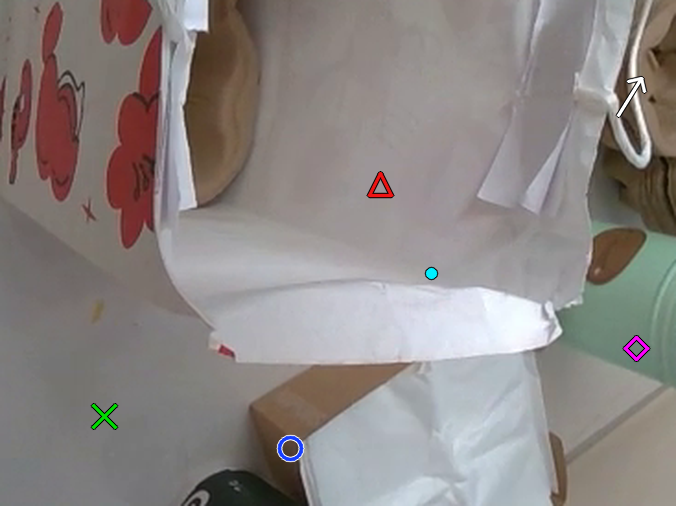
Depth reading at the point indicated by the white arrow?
53.7cm

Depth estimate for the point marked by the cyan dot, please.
23.9cm

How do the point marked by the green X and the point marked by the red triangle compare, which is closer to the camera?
the point marked by the red triangle

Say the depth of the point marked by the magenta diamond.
48.2cm

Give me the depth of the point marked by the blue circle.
43.2cm

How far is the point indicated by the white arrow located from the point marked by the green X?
44.5cm

